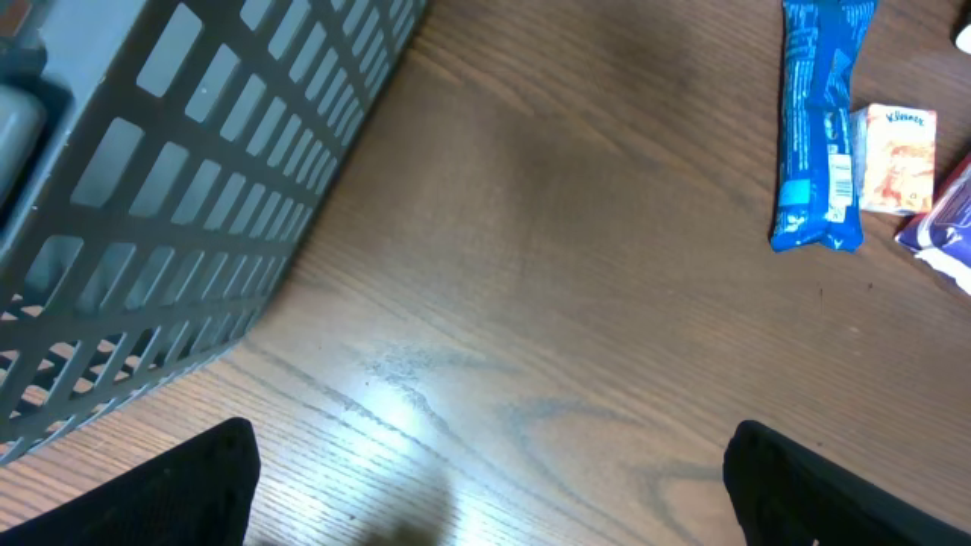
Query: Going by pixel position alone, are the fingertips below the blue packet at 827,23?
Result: Yes.
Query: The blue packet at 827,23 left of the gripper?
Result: no
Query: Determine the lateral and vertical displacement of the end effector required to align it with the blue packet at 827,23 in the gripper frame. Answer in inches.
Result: Move the gripper 9.8 in to the right and 3.2 in up.
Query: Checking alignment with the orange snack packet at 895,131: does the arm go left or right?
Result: Right, no doubt.
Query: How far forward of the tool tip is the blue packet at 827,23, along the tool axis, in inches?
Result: 13.1 in or so.
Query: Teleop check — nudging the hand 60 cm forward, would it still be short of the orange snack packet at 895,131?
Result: no
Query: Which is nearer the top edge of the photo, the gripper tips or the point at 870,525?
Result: The gripper tips are closer to the top edge than the point at 870,525.
